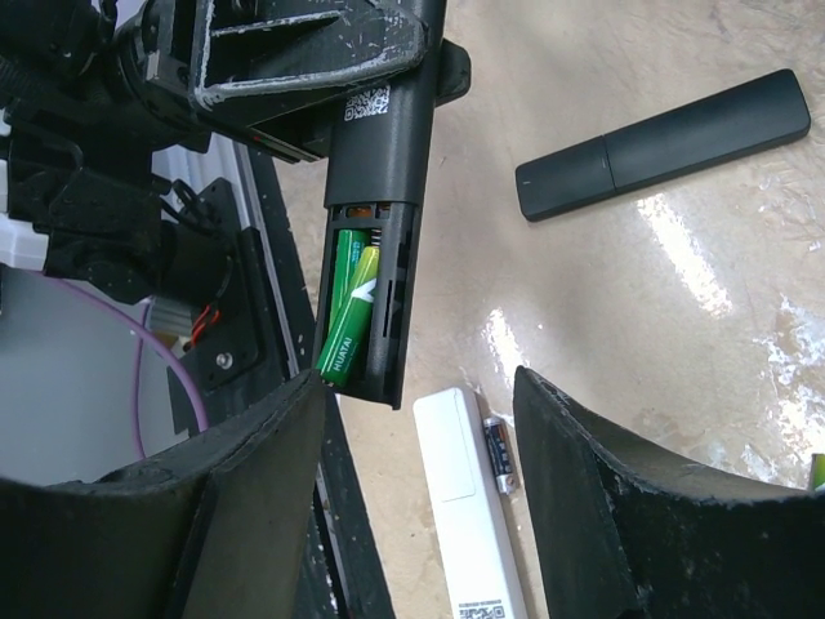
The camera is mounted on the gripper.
* **direct distance the QR label near (370, 102)–the green battery near (351, 325):** 2.7 inches.
* **the green battery near (351, 325) actual length:** 1.6 inches.
* **the black cover near (761, 115) observed depth:** 10.1 inches.
